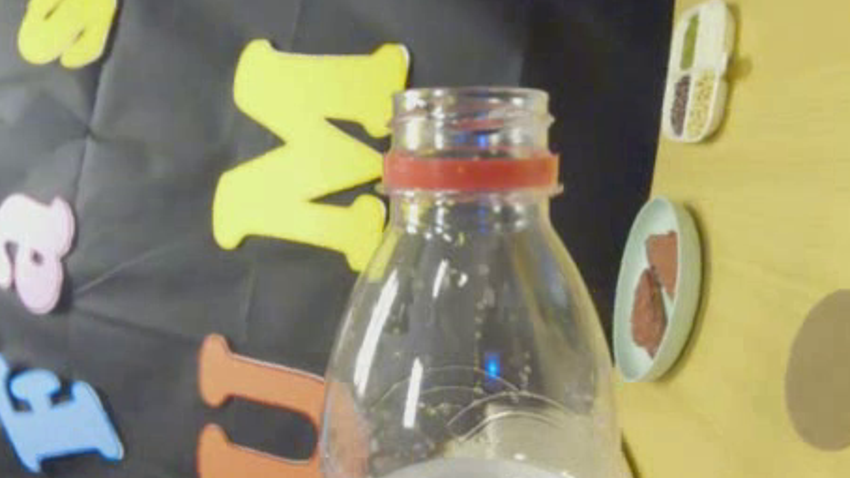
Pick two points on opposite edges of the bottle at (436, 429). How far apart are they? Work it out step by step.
Physical size ≈ 5.2 cm
Opposite edges: (322, 429), (616, 429)
Size in the image = 616 - 322 = 294 px
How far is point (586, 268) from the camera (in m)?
0.81
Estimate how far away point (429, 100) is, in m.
0.09
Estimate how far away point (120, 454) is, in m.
1.01
